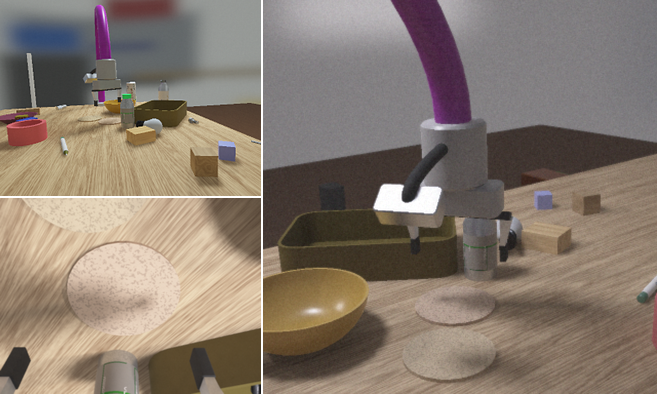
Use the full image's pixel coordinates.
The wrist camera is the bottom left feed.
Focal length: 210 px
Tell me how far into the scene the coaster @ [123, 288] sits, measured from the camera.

Roughly 181 mm

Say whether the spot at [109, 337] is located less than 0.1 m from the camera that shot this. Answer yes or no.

No

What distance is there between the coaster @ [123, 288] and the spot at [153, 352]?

Roughly 94 mm

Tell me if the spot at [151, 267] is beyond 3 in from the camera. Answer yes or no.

Yes

